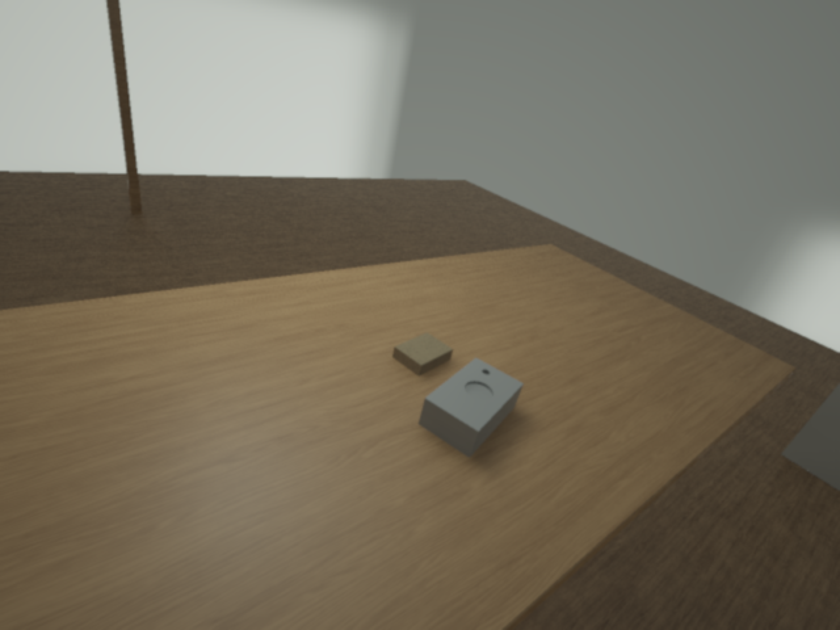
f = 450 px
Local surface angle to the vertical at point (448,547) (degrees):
90°
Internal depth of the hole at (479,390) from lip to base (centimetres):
0.6 cm
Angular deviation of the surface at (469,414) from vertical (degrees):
90°
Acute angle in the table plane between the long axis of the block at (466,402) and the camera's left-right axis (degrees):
54°
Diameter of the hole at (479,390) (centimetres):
4.5 cm
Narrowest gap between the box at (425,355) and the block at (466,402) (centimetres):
5.9 cm
